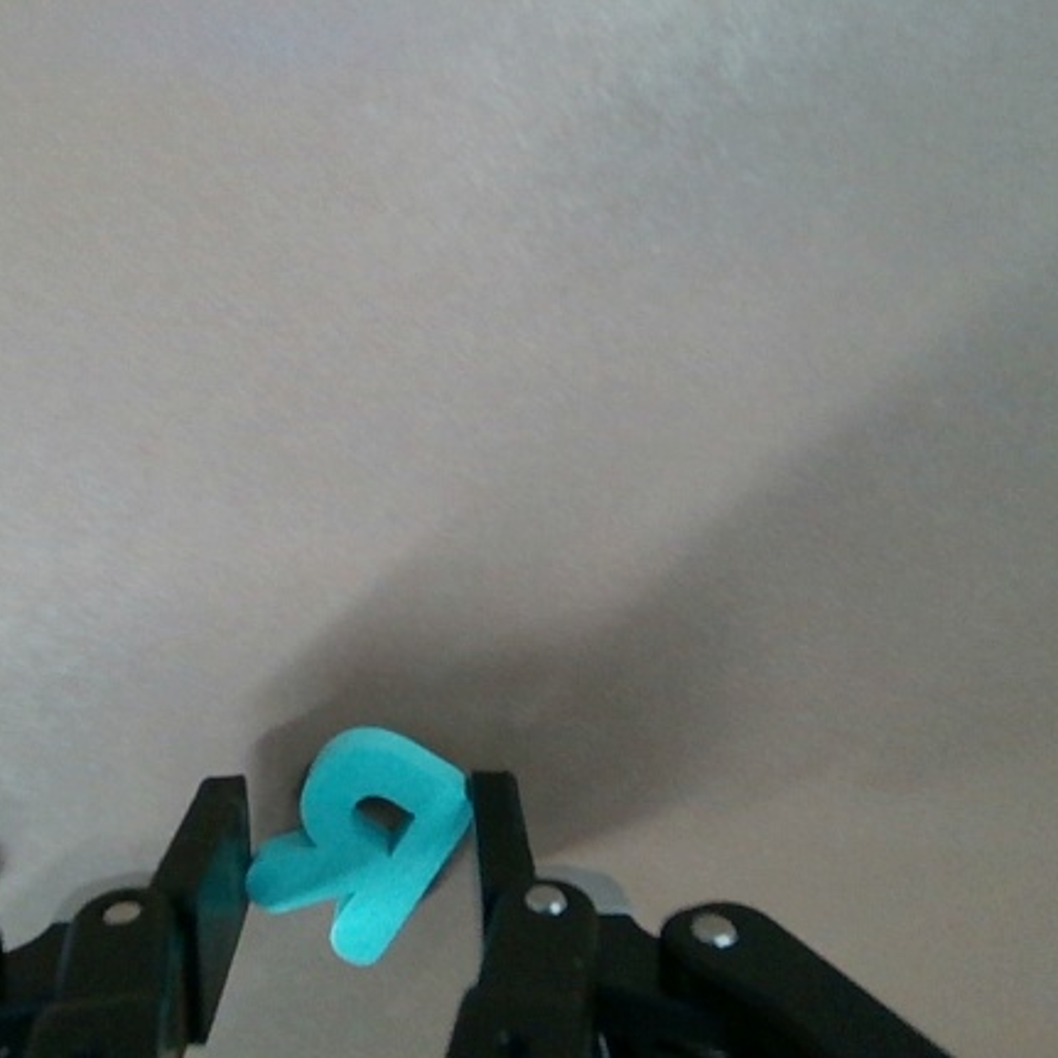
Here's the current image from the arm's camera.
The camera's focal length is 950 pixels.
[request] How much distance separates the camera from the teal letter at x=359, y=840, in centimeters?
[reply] 14.8
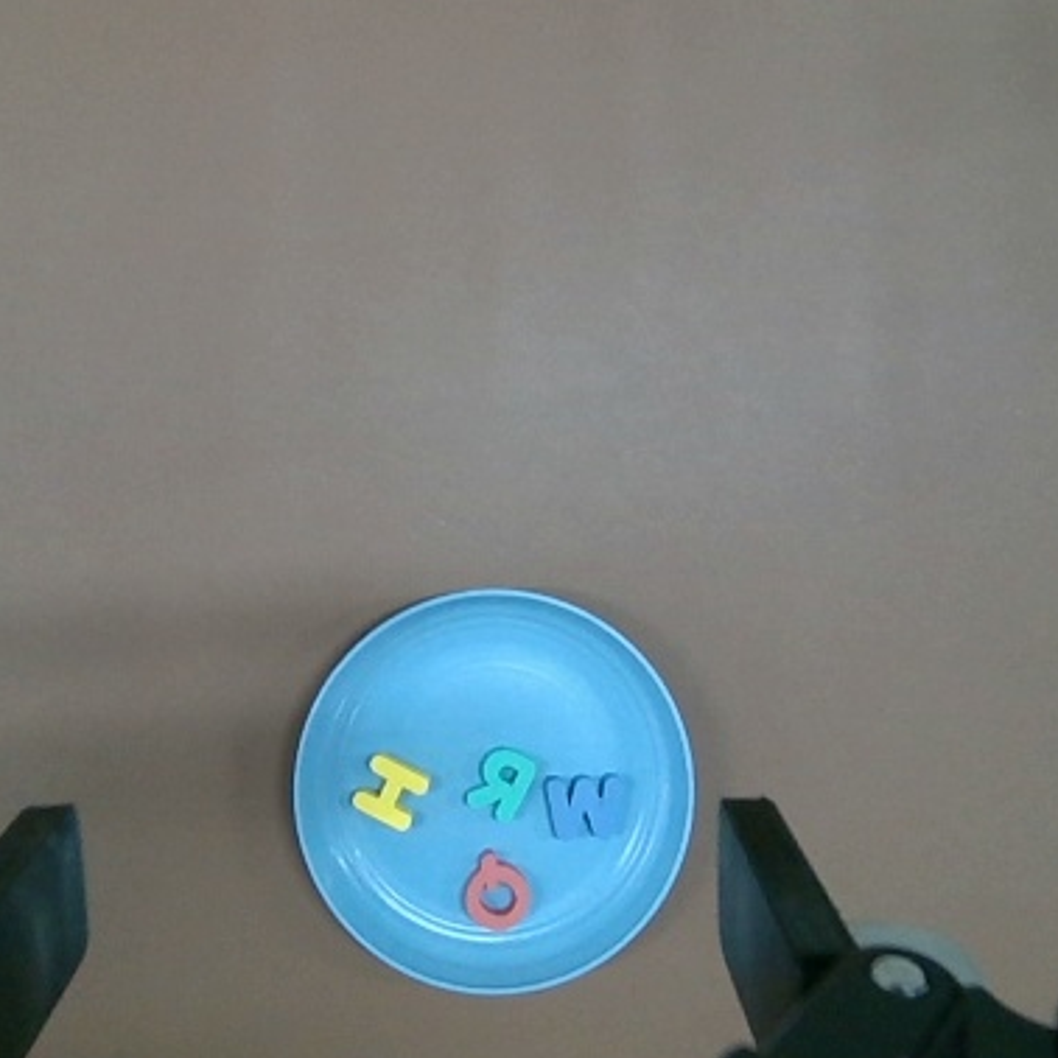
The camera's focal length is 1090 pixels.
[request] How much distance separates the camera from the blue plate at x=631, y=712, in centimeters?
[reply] 55.1
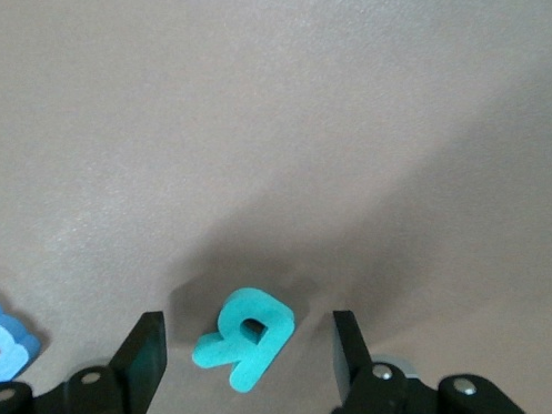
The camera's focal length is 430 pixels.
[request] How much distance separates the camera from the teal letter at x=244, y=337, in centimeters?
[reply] 15.2
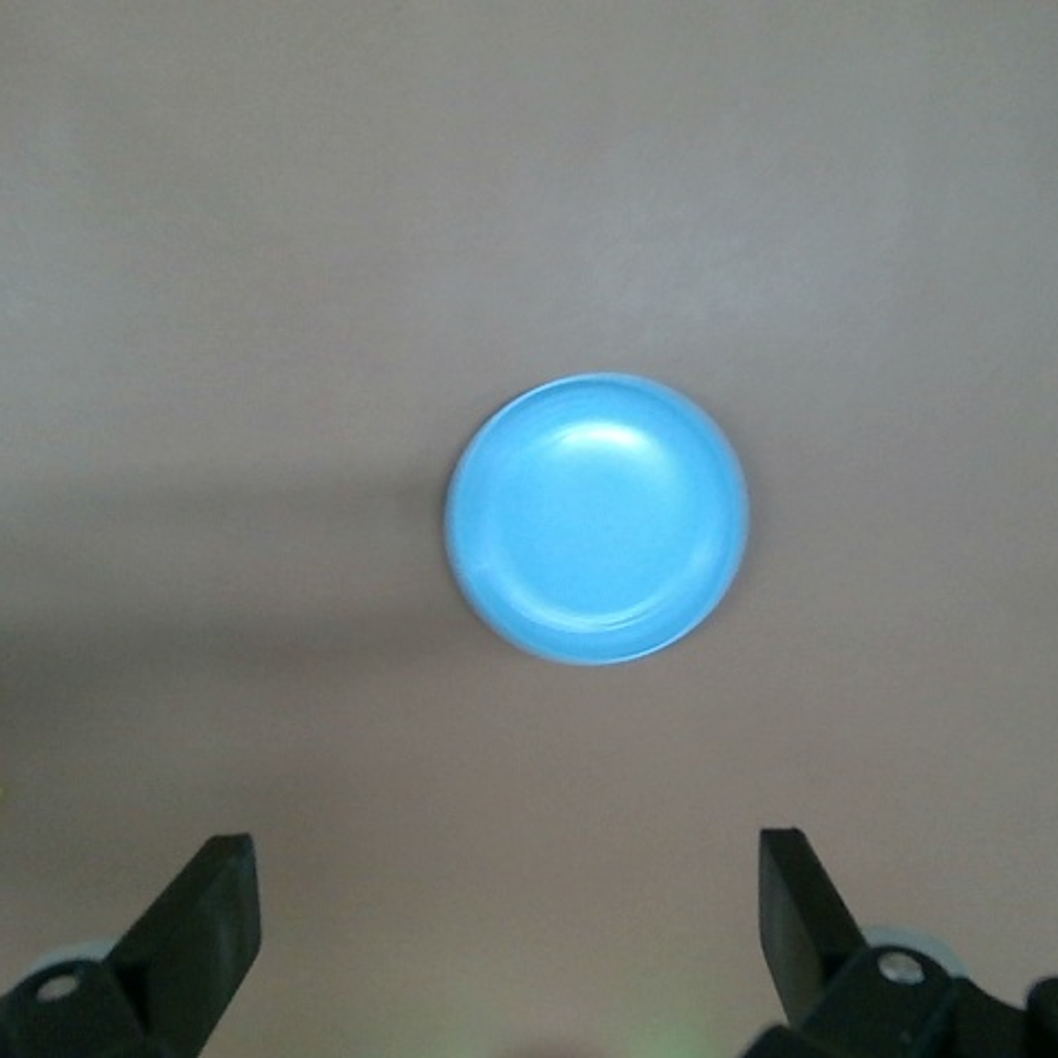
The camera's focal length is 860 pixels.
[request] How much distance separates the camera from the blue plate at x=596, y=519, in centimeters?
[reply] 59.3
